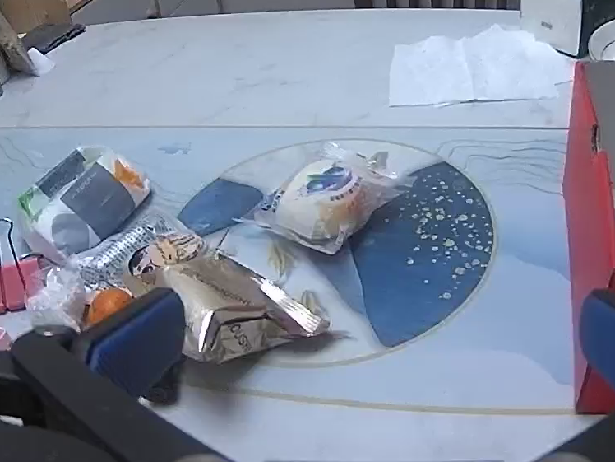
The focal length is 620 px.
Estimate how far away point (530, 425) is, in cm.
29.9
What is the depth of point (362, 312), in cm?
38.0
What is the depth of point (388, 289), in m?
0.395
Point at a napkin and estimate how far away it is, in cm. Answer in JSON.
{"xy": [492, 66], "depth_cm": 64.7}
